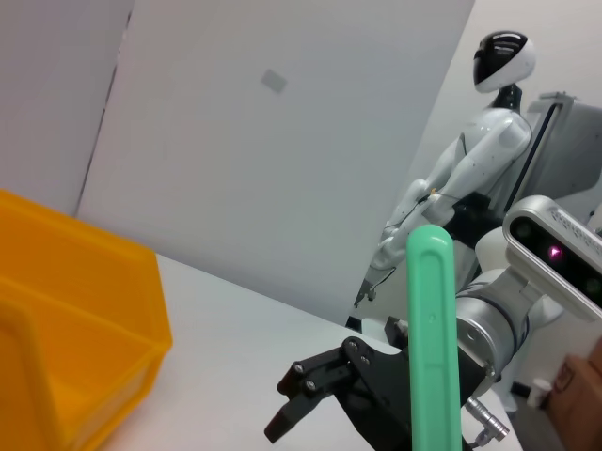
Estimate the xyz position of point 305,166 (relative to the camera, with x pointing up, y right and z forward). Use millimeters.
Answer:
(82, 14, 764)

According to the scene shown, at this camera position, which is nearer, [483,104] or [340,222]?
[340,222]

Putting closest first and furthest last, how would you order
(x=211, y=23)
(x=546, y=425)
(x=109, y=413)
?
(x=109, y=413)
(x=211, y=23)
(x=546, y=425)

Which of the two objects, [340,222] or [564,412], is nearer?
[340,222]

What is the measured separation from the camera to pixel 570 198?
1.88m

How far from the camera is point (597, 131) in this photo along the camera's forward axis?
71.94 inches

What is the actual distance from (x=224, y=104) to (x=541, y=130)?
4.752 ft

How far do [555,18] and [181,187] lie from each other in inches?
86.35

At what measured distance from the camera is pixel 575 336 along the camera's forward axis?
2.88 m

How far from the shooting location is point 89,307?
0.42m

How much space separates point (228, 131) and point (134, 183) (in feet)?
0.49

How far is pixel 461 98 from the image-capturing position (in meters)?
2.43

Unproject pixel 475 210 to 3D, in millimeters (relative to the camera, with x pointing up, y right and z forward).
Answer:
(58, 604, 1922)

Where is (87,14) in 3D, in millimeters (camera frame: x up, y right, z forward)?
(237, -230, 641)

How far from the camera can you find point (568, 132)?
6.054ft

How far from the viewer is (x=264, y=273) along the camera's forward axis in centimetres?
79.9

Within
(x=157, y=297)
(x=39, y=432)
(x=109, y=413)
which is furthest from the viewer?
(x=157, y=297)

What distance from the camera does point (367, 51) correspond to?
2.386ft

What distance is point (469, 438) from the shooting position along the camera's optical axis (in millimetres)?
580

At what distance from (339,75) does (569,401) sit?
2.59 meters

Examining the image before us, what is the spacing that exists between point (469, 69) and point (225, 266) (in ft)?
6.37

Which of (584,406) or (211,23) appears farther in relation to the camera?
(584,406)

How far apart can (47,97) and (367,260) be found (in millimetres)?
442
